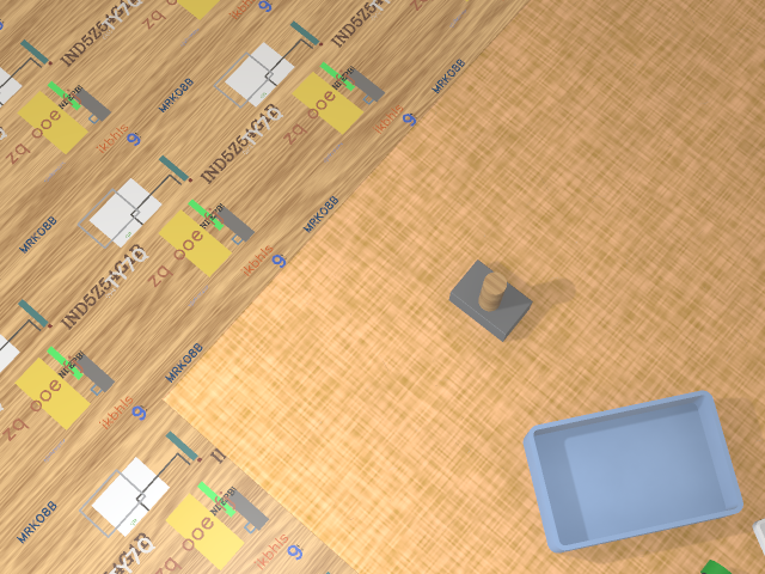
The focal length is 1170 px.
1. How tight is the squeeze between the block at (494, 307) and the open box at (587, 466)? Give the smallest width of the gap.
91 mm.
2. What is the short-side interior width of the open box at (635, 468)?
104 mm.
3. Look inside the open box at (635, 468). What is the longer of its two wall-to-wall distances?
164 mm.
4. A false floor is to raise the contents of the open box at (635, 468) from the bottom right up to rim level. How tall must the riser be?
40 mm.
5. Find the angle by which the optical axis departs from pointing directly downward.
16°.
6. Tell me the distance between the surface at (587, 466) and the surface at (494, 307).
171 mm.
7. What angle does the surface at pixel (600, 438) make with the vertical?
90°.
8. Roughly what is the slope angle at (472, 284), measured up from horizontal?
0°.
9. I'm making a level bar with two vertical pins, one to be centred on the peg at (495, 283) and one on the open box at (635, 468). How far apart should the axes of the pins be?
203 mm.
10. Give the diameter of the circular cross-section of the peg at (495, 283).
21 mm.
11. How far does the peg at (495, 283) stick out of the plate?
59 mm.
